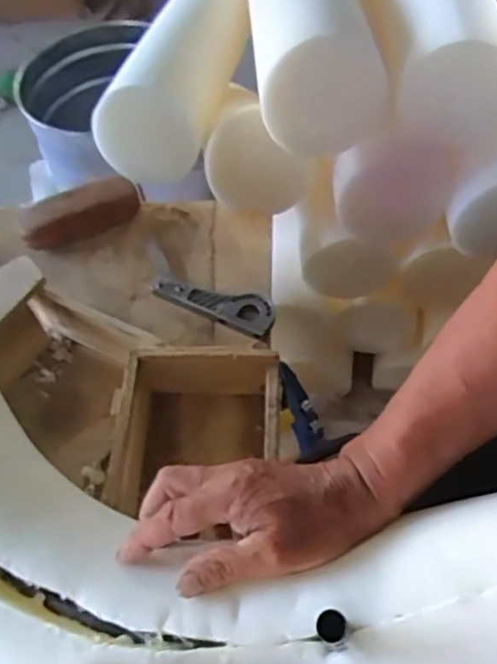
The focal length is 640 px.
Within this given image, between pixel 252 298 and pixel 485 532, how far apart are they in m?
0.44

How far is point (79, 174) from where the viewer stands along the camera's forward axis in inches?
42.59

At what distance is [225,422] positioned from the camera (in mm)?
671

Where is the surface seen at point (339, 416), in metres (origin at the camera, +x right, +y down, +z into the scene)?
(0.149, 0.138, 1.041)

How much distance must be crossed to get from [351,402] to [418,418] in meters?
0.66

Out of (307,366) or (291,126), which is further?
(307,366)

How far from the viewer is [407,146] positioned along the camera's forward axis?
71.5 centimetres

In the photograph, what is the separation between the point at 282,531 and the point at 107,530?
0.14 metres

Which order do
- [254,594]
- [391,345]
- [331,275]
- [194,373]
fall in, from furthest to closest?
[391,345] → [331,275] → [194,373] → [254,594]

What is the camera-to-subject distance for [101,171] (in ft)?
3.56

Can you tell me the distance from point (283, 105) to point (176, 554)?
1.482ft

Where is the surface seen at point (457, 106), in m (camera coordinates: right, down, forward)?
(0.221, -0.237, 0.682)

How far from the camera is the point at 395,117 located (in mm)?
690

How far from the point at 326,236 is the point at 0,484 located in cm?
52.1

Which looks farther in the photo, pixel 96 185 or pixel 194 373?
pixel 96 185

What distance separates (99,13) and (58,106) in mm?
740

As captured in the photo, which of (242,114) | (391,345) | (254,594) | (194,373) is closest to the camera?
(254,594)

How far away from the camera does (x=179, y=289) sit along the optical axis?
0.77 m

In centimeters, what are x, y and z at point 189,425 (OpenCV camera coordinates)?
(-6.2, 9.8, 67.1)

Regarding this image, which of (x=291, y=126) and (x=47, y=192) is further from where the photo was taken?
(x=47, y=192)

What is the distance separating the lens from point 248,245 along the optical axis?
0.80 metres

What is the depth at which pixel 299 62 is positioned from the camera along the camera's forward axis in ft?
2.03

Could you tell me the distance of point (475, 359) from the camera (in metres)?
0.40
